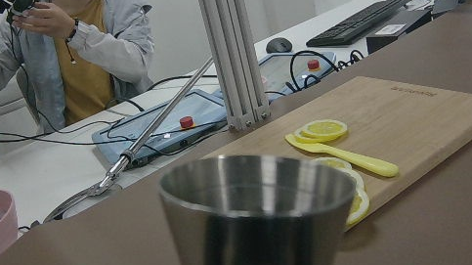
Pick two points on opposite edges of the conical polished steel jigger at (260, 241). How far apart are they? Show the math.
Physical span ≈ 4.6 cm
Edge pixels: (175, 241), (338, 241)
Apparent span = 338 - 175 = 163 px
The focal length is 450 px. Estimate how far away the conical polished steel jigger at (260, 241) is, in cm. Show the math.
Depth = focal length × physical span / apparent span = 450 × 4.6 / 163 = 12.7 cm
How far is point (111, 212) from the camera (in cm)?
57.4
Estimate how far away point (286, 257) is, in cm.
11.8
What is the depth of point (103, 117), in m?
1.263
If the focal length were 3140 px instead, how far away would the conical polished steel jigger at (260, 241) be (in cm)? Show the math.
Depth = focal length × physical span / apparent span = 3140 × 4.6 / 163 = 88.6 cm
